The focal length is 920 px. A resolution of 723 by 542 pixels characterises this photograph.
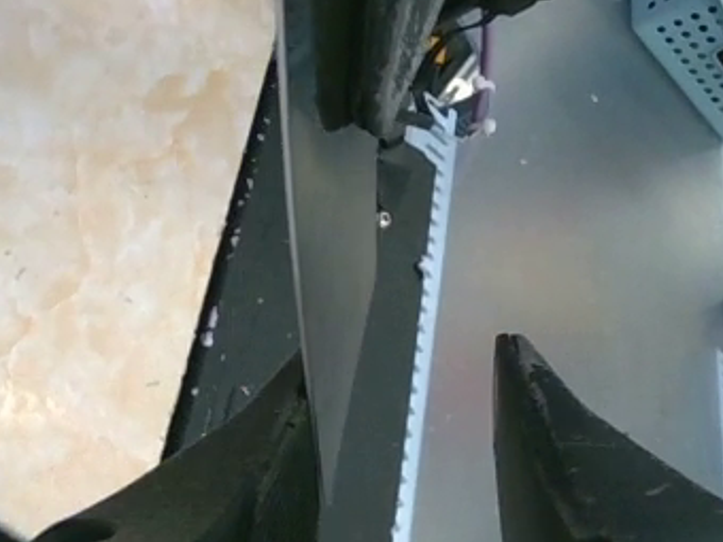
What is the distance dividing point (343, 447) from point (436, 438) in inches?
2.56

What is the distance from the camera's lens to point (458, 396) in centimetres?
47.0

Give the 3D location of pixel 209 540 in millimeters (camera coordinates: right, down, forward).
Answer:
(-12, 21, 73)

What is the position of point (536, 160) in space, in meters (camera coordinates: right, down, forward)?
(0.115, -0.072, 0.593)

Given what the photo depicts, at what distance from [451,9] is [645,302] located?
301 mm

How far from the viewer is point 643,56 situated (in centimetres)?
78.9

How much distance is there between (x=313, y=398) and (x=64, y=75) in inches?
10.40

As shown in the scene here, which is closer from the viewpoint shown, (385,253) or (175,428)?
(175,428)

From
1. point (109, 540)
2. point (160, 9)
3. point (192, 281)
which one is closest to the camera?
point (109, 540)

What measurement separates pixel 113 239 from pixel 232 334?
0.062 metres

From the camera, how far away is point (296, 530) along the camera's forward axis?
105 millimetres

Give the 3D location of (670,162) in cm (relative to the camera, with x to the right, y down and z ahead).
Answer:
(26.5, -9.2, 76.7)

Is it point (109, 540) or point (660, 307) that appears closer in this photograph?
point (109, 540)

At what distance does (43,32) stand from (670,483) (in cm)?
31.9

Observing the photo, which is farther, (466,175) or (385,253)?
(466,175)

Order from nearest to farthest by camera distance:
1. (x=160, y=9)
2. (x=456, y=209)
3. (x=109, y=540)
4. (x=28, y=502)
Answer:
(x=109, y=540) < (x=28, y=502) < (x=160, y=9) < (x=456, y=209)

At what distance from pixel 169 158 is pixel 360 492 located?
16.3 cm

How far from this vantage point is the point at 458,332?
1.586 ft

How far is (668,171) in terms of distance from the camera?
2.487ft

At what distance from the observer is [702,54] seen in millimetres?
778

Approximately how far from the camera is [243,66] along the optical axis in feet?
1.388

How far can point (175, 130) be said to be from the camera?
383 millimetres

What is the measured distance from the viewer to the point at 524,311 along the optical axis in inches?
21.01
